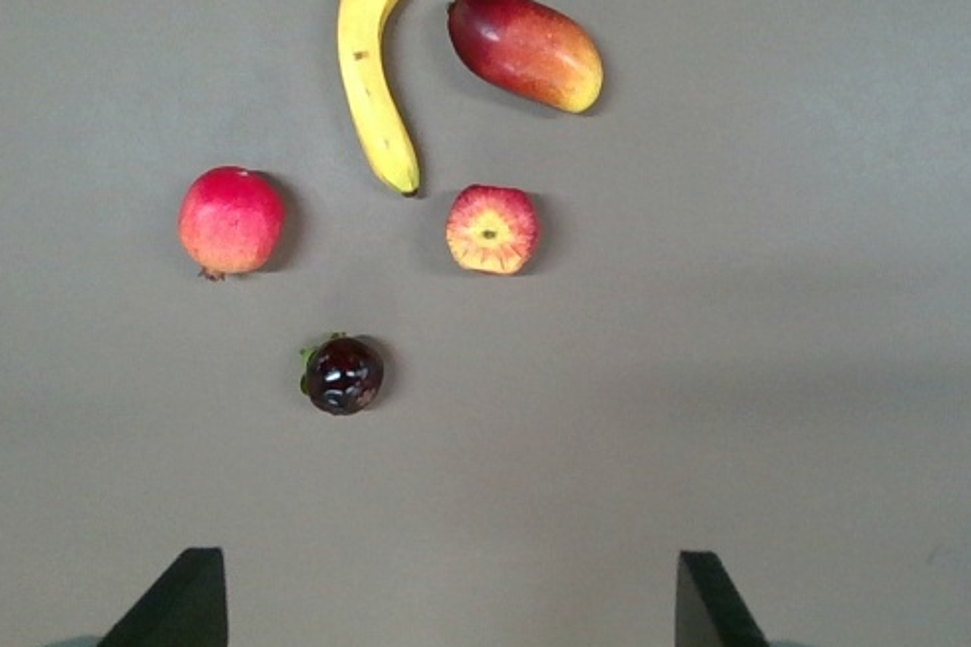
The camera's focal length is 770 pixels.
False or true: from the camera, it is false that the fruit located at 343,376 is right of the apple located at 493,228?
true
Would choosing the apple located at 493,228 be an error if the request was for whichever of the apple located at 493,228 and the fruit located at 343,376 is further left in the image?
yes
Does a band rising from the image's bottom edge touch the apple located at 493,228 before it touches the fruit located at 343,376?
no
